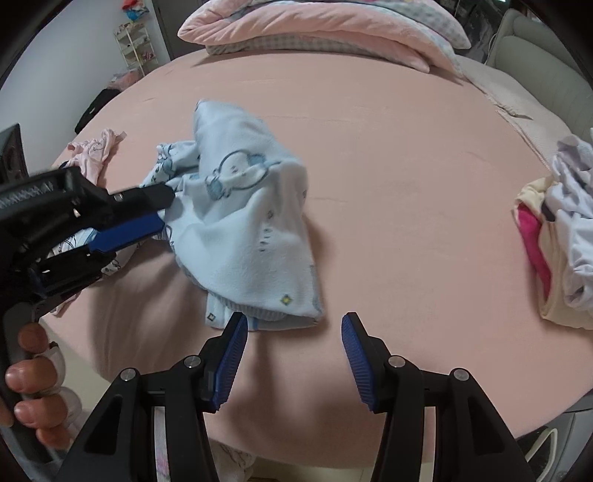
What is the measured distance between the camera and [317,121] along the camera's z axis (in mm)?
260

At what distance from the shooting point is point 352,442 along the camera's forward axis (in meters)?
0.104

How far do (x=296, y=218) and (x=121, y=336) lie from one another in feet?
0.562

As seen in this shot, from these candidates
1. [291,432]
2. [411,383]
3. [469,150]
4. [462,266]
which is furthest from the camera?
[469,150]

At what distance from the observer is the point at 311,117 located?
0.871 feet

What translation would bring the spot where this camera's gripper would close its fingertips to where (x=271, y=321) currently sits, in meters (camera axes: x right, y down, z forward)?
(-0.016, 0.003, 0.005)

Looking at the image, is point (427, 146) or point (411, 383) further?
point (427, 146)

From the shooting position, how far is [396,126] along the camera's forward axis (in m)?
0.250

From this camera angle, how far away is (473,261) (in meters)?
0.154

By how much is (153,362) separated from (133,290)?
0.067 meters

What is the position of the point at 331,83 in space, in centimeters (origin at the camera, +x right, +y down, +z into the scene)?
(6.7, -32.6, 33.2)

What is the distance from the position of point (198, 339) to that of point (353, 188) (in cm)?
18.0

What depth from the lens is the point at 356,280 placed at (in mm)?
156

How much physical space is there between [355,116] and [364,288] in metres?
0.246

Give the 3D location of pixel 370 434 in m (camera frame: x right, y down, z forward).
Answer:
(0.047, 0.111, 0.105)

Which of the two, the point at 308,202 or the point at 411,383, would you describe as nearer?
the point at 411,383

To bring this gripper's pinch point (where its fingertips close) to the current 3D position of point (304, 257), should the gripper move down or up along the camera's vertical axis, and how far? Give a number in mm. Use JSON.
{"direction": "up", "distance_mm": 36}

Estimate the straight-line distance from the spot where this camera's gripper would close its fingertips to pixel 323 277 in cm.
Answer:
4.1

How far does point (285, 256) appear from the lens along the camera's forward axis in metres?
0.122

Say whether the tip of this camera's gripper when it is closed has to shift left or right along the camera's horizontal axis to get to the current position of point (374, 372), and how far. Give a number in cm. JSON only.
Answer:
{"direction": "right", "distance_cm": 2.8}

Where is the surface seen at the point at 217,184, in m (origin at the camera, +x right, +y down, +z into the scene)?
(-0.043, -0.040, 0.116)

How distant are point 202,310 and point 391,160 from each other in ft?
0.759

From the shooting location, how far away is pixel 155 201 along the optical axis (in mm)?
109

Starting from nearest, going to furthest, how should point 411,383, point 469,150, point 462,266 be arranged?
point 411,383, point 462,266, point 469,150

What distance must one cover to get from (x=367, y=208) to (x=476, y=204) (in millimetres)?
133

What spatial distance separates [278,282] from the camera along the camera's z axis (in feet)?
0.394
